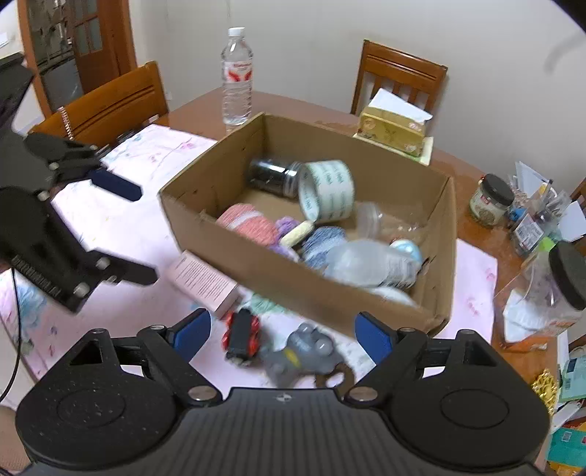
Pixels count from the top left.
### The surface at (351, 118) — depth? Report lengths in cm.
60.0cm.

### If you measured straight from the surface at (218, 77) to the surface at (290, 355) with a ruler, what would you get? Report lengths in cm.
169.3cm.

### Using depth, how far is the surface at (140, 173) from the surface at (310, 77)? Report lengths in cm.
112.3cm.

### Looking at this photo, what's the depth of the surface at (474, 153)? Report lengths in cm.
101.6cm.

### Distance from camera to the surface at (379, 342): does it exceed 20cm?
No.

